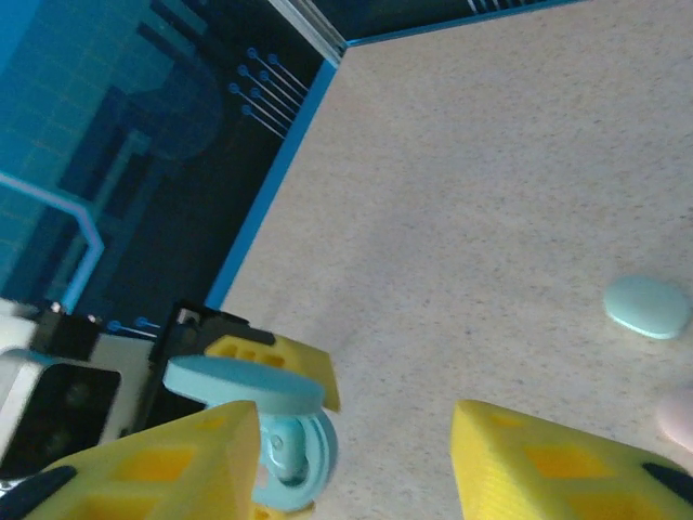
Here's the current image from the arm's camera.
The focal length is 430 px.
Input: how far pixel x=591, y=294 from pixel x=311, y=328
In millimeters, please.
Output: 352 mm
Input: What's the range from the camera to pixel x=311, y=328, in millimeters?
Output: 596 mm
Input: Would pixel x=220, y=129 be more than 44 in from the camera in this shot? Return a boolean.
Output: False
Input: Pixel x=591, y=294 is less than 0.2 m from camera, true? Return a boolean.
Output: False
